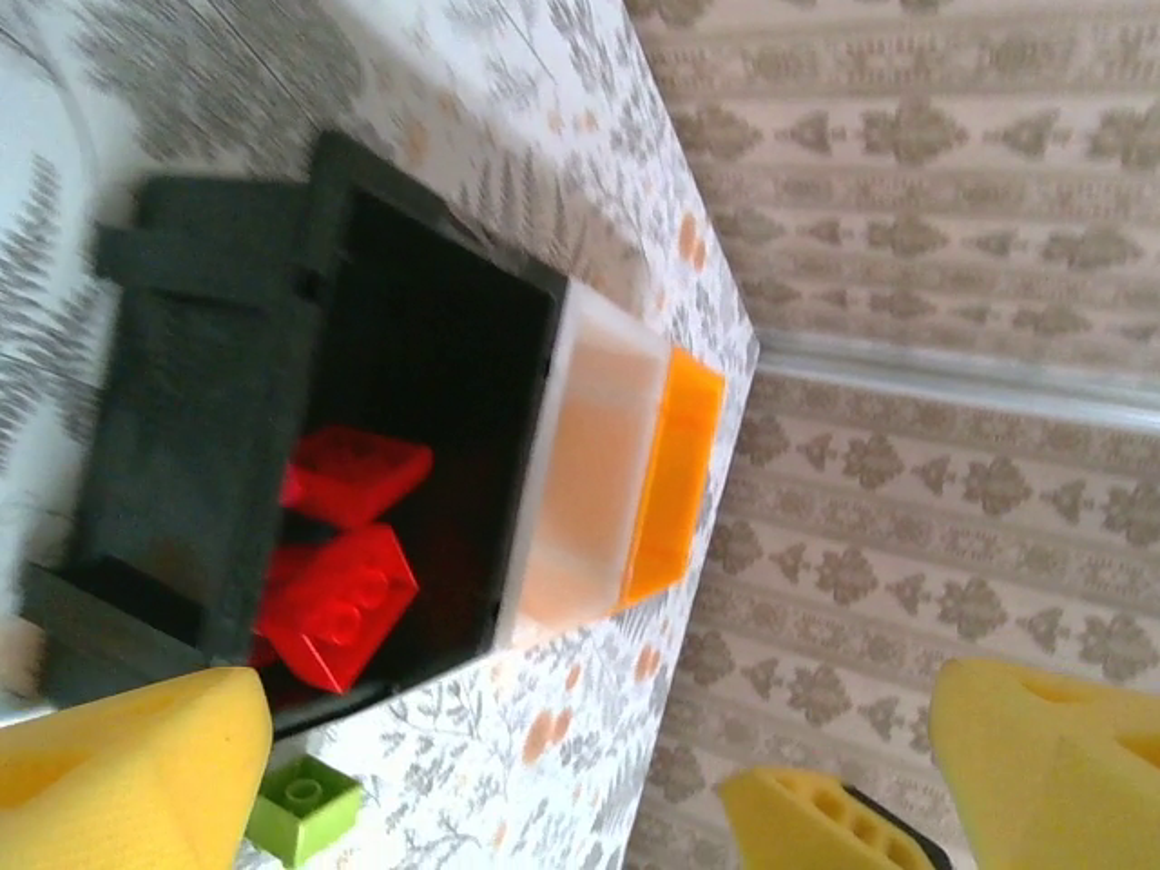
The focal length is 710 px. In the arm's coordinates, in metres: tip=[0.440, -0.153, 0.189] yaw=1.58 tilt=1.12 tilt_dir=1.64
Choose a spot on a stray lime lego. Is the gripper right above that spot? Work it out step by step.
Stray lime lego: pixel (299, 802)
Going straight down, the gripper lands: left of the picture
Error right in the picture ≈ 0.059 m
Error up in the picture ≈ -0.163 m
Picture right, in the arm's axes = (cos(yaw), sin(yaw)) = (cos(1.58), sin(1.58)) = (-0.009, 1.000)
Picture up, in the arm's axes = (-sin(yaw), cos(yaw)) = (-1.000, -0.009)
Move = error right · picture right + error up · picture up = 0.059 · (-0.009, 1.000) + (-0.163) · (-1.000, -0.009) = (0.162, 0.060) m
Target = tip + move = (0.440, -0.153) + (0.162, 0.060) = (0.602, -0.093) m
Length of the move = √(0.162² + 0.060²) = 0.173 m
Lined up (within 0.02 m)? 0.173 ≥ 0.02, so no
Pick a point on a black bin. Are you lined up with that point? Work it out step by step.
Black bin: pixel (437, 309)
Going straight down, the gripper lands: left of the picture
Error right in the picture ≈ 0.147 m
Error up in the picture ≈ 0.011 m
Picture right, in the arm's axes = (cos(yaw), sin(yaw)) = (cos(1.58), sin(1.58)) = (-0.009, 1.000)
Picture up, in the arm's axes = (-sin(yaw), cos(yaw)) = (-1.000, -0.009)
Move = error right · picture right + error up · picture up = 0.147 · (-0.009, 1.000) + 0.011 · (-1.000, -0.009) = (-0.012, 0.147) m
Target = tip + move = (0.440, -0.153) + (-0.012, 0.147) = (0.428, -0.006) m
Length of the move = √((-0.012)² + 0.147²) = 0.147 m
Lined up (within 0.02 m)? 0.147 ≥ 0.02, so no
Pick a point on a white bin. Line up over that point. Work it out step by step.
White bin: pixel (589, 492)
Going straight down, the gripper lands: left of the picture
Error right in the picture ≈ 0.229 m
Error up in the picture ≈ -0.100 m
Picture right, in the arm's axes = (cos(yaw), sin(yaw)) = (cos(1.58), sin(1.58)) = (-0.009, 1.000)
Picture up, in the arm's axes = (-sin(yaw), cos(yaw)) = (-1.000, -0.009)
Move = error right · picture right + error up · picture up = 0.229 · (-0.009, 1.000) + (-0.100) · (-1.000, -0.009) = (0.098, 0.230) m
Target = tip + move = (0.440, -0.153) + (0.098, 0.230) = (0.538, 0.077) m
Length of the move = √(0.098² + 0.230²) = 0.250 m
Lined up to begin with (within 0.02 m)? 0.250 ≥ 0.02, so no
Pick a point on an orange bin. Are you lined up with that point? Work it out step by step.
Orange bin: pixel (675, 472)
Going straight down, the gripper lands: left of the picture
Error right in the picture ≈ 0.343 m
Error up in the picture ≈ -0.137 m
Picture right, in the arm's axes = (cos(yaw), sin(yaw)) = (cos(1.58), sin(1.58)) = (-0.009, 1.000)
Picture up, in the arm's axes = (-sin(yaw), cos(yaw)) = (-1.000, -0.009)
Move = error right · picture right + error up · picture up = 0.343 · (-0.009, 1.000) + (-0.137) · (-1.000, -0.009) = (0.134, 0.344) m
Target = tip + move = (0.440, -0.153) + (0.134, 0.344) = (0.574, 0.191) m
Length of the move = √(0.134² + 0.344²) = 0.369 m
Lined up (within 0.02 m)? 0.369 ≥ 0.02, so no
